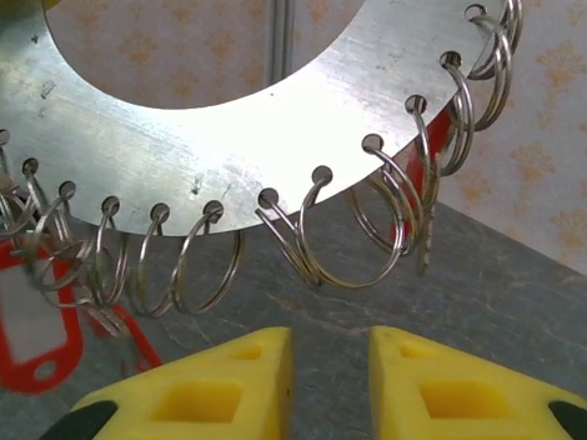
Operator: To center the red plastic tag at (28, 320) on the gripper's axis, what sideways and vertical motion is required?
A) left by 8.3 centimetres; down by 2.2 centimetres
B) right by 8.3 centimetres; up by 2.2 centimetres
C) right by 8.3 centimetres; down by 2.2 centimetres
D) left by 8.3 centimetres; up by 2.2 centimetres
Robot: A)
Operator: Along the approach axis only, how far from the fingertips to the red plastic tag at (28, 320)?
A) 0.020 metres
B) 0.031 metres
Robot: B)
